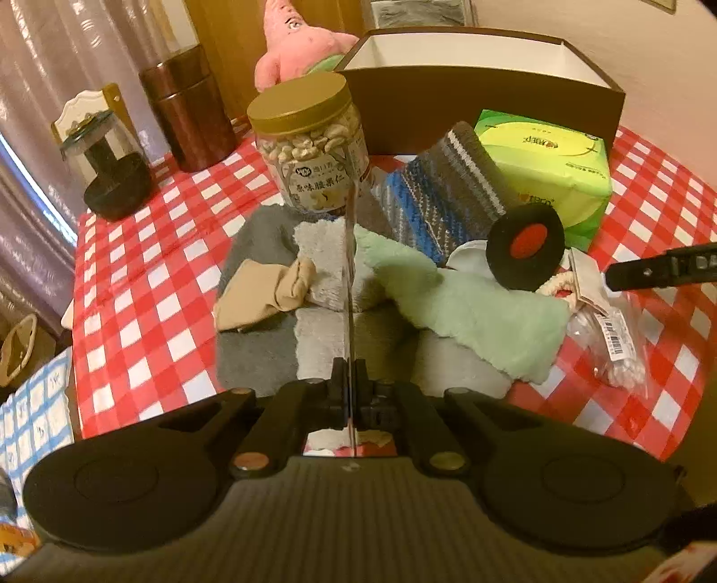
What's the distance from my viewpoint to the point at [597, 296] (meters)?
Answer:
0.198m
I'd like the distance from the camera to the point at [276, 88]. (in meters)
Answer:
0.279m
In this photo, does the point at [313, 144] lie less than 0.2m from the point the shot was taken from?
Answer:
nope
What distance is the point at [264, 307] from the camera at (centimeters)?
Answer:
23.1cm
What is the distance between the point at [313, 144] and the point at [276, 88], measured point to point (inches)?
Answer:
3.4in
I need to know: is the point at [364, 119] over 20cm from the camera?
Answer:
yep
